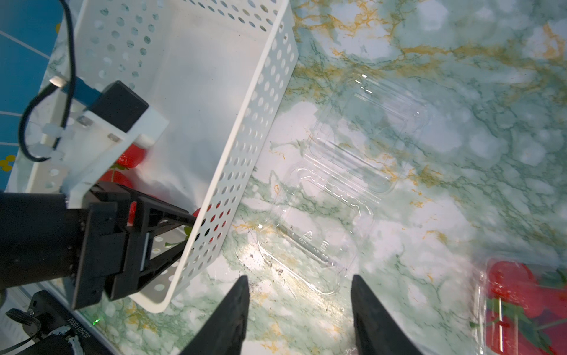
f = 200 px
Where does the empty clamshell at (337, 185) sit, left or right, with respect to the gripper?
right
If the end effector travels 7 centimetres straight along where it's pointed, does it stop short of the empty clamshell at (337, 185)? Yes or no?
yes
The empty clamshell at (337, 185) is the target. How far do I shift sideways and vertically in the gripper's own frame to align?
right 4.9 centimetres and down 2.7 centimetres
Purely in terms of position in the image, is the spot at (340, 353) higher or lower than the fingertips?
lower
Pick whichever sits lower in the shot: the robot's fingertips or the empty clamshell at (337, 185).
the robot's fingertips
